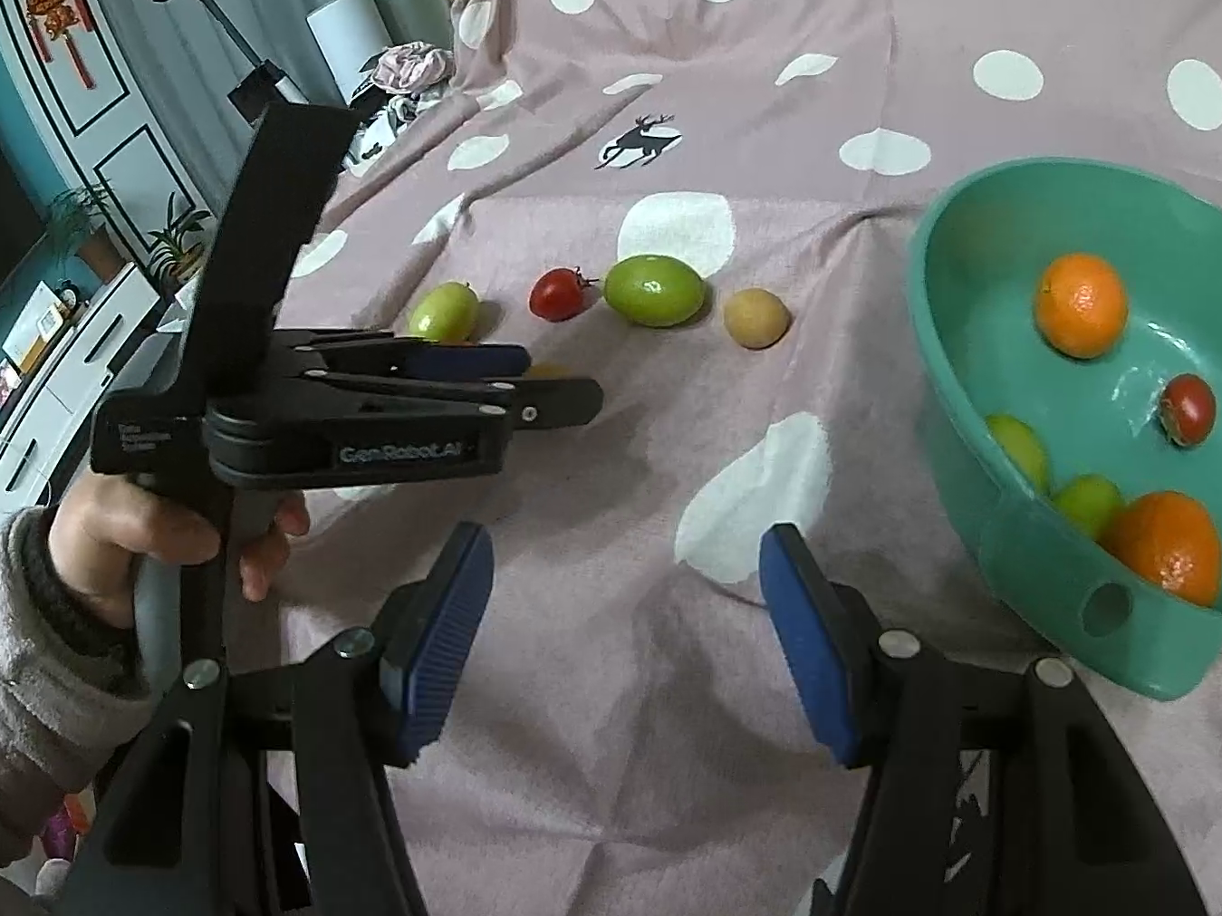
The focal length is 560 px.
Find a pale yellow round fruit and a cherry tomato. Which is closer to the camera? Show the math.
Pale yellow round fruit: at (756, 319), depth ≈ 24.0 cm
Cherry tomato: at (555, 298), depth ≈ 29.3 cm
Comparison: 24.0 < 29.3
Closer to the camera: pale yellow round fruit
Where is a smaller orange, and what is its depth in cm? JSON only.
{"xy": [1079, 294], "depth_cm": 17.3}
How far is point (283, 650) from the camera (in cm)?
19.4
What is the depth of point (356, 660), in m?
0.070
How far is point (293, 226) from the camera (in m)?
0.118
